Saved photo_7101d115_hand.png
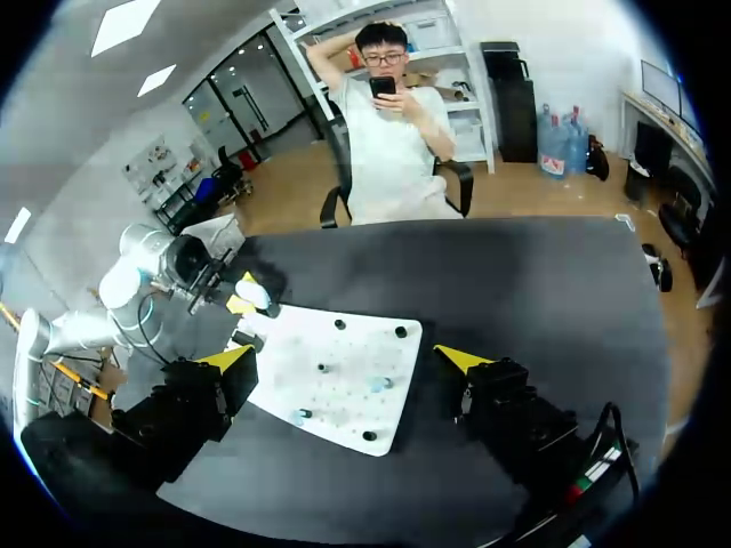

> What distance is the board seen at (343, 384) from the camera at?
The depth is 0.8 ft.
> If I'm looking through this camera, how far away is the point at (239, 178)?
11.1 ft or so.
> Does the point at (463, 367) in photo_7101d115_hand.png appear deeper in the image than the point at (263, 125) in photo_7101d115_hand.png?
No
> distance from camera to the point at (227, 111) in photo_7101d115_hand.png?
About 11.4 ft.
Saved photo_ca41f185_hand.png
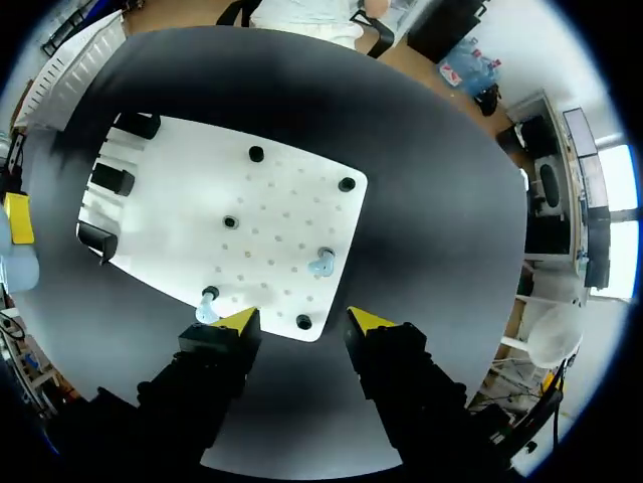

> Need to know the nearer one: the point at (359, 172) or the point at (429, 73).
It looks like the point at (359, 172) is nearer.
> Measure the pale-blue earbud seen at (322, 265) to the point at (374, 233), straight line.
I'd say 0.2 ft.
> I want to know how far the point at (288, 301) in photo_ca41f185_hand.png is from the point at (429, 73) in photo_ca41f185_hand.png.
About 6.2 ft, straight-line.
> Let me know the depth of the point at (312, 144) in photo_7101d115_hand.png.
I'd say 12.2 ft.
